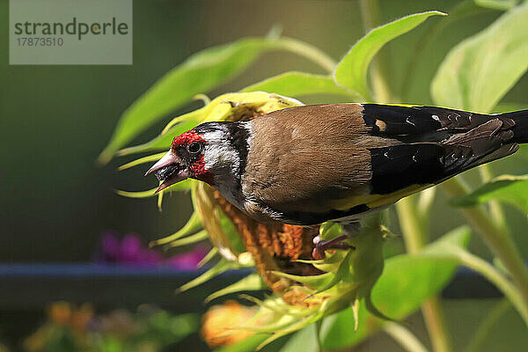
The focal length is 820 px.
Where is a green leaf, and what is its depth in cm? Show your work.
Position in the image: (198, 83)
Endpoints: (98, 158), (293, 39)
Span in the image = √((293 - 98)² + (158 - 39)²) = 228 px
Physical span ≈ 7.2 cm
Distance = focal length × physical span / span in the image = 820 × 7.2 / 228 = 25.9 cm
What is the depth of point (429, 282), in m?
0.234
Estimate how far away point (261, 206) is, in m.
0.165
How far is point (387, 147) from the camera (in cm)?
16.0
